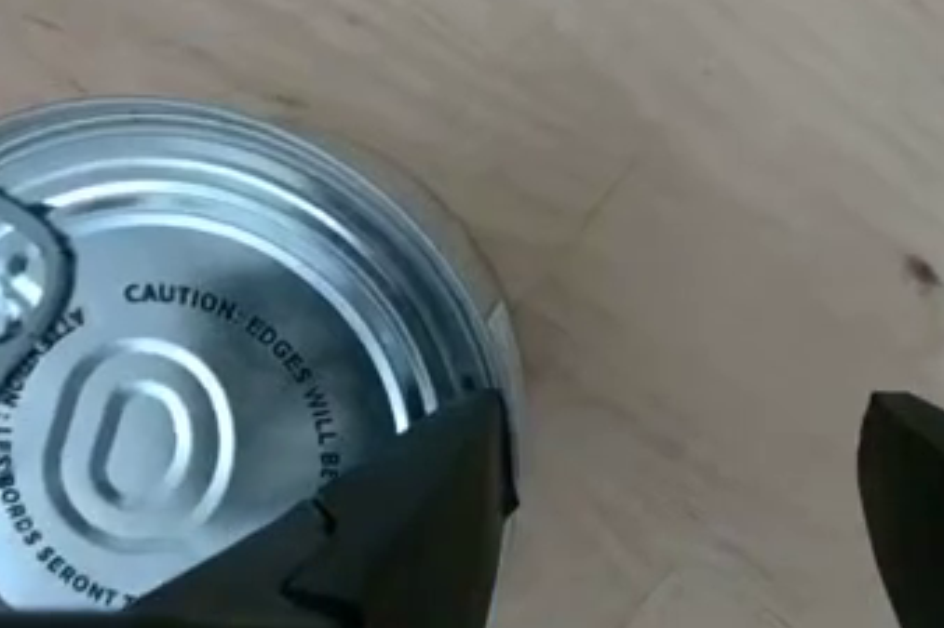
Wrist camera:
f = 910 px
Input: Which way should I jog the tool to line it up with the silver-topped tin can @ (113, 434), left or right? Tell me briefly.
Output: Easy: left.
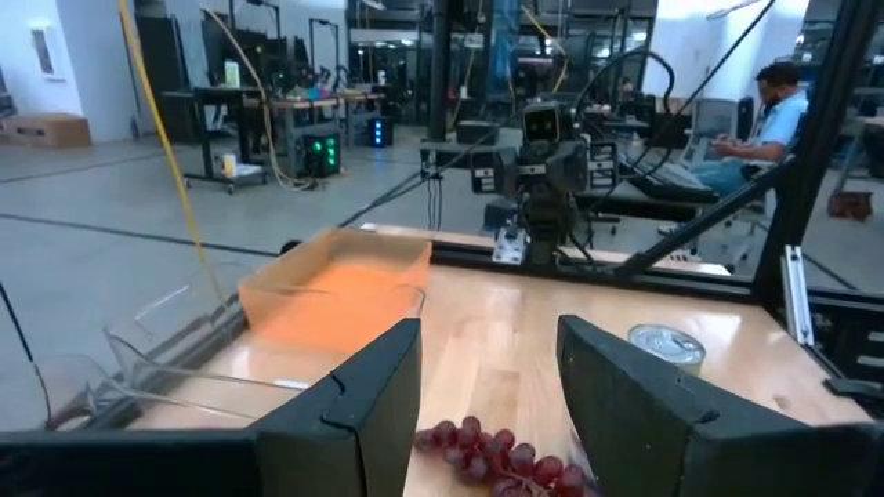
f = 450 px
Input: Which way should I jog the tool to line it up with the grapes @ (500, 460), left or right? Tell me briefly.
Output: Easy: right.
